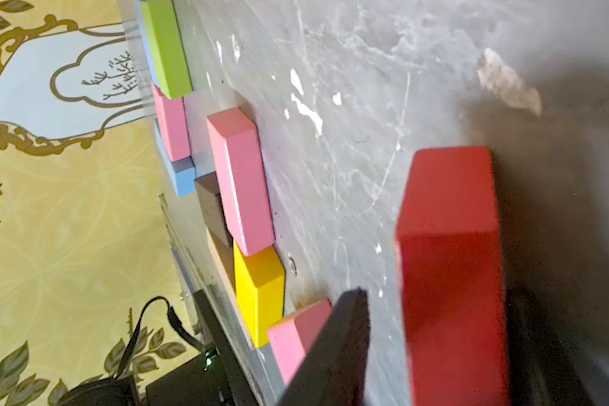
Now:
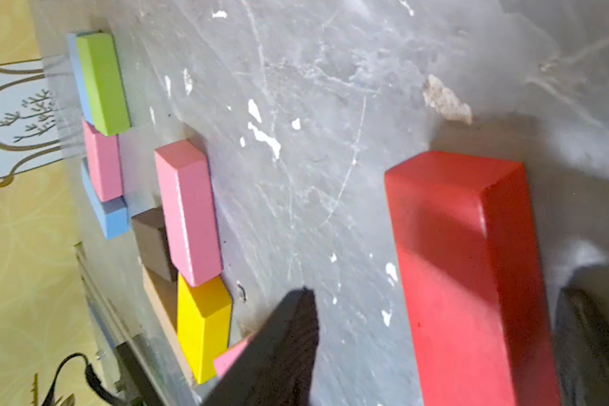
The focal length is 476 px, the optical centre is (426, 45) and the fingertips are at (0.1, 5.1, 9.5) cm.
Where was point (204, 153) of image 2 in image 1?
[254, 122]
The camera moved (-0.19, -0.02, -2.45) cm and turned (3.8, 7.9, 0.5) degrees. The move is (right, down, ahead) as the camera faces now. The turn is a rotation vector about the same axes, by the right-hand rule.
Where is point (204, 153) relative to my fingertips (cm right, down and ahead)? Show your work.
Same point in image 1: (254, 122)
Lens distortion: small
Corrected for the turn = (254, 122) rotated by (-3.8, -7.9, -0.5) degrees = (173, 163)
Disparity in x = 173 − 204 = -31 px
Pixels from centre = 173 − 426 = -253 px
Depth = (focal length × move right − pixels from centre × move ahead) / disparity = (476 × (-0.19) − (-253) × (-2.45)) / (-31) = (-90.44 − 619.85) / (-31) = -710.29 / (-31) = 22.9 cm
Right of the camera ≈ -10.7 cm
Down from the camera ≈ 4.9 cm
From the fingertips = (right, down, depth) − fingertips = (-10.7, 4.9, 22.9) − (0.1, 5.1, 9.5) = (-10.8, -0.2, 13.4) cm
Between the fingers? no
